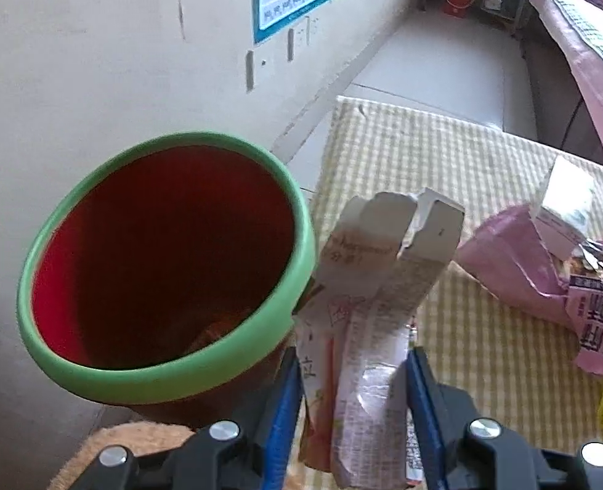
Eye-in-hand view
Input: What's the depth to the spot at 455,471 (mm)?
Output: Around 62 millimetres.
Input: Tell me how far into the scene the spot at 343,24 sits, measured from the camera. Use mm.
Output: Around 1034 millimetres.
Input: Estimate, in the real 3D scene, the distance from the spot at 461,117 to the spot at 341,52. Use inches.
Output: Around 19.0 inches.
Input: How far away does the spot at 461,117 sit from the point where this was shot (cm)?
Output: Around 122.0 centimetres.
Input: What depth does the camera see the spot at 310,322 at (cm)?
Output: Around 11.7 centimetres.
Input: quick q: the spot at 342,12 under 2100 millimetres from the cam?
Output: Yep.
